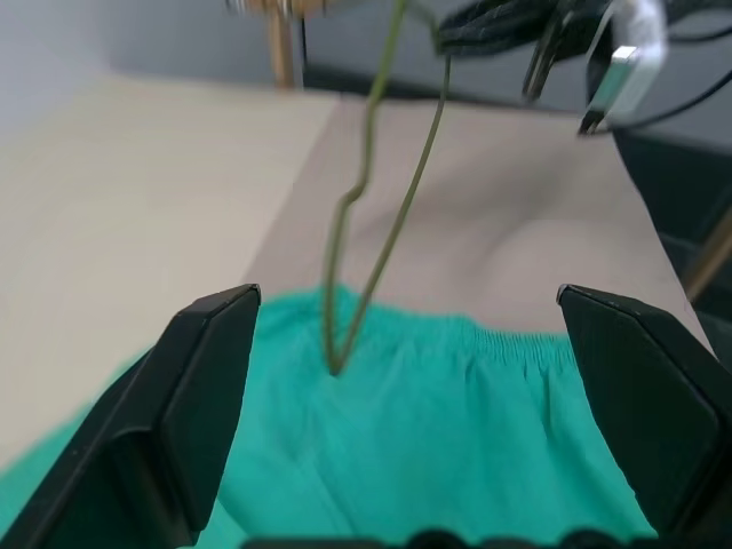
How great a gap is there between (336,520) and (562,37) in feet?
0.99

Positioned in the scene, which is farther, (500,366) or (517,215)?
(517,215)

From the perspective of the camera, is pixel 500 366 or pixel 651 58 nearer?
pixel 651 58

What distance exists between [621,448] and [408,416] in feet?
0.67

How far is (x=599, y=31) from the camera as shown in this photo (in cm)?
24.9

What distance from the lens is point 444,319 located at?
32.4cm

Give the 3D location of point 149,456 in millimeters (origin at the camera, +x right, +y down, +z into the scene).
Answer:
(-29, 24, 60)

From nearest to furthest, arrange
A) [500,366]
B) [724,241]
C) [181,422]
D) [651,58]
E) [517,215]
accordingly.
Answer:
1. [181,422]
2. [651,58]
3. [500,366]
4. [517,215]
5. [724,241]

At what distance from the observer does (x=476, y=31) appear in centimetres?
27.7

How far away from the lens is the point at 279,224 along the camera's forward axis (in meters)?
0.44

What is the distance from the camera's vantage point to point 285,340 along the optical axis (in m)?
0.32

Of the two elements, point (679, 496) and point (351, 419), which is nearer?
point (679, 496)

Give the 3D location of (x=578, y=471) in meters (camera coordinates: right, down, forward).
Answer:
(0.123, 0.112, 0.254)

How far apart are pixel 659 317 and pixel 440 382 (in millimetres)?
223

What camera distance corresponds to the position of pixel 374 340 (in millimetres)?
318

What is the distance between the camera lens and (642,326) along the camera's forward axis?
0.08m

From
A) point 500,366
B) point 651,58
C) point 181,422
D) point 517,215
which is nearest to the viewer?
point 181,422

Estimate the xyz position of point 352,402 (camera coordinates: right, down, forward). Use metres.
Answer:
(-0.007, 0.078, 0.281)

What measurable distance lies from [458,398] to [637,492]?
0.701 ft

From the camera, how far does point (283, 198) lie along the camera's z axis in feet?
1.55

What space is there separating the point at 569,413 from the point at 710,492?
0.23 meters

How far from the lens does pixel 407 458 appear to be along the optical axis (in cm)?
26.1

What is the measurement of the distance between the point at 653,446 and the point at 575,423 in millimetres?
223
